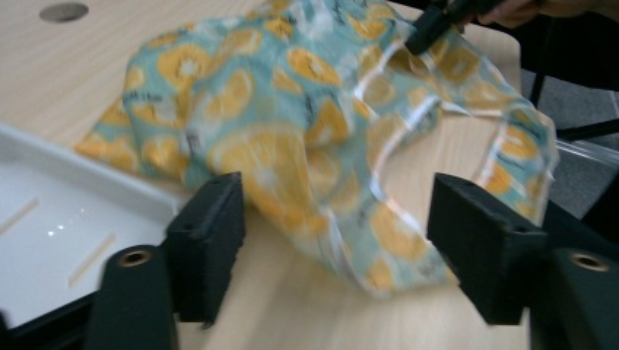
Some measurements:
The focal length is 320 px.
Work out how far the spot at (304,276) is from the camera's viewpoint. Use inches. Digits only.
8.0

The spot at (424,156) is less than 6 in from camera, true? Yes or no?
No

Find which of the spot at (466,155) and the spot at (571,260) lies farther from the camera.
spot at (466,155)

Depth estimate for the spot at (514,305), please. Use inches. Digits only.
2.8

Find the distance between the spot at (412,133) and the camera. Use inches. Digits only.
11.2

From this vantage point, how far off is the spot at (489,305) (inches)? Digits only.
2.8

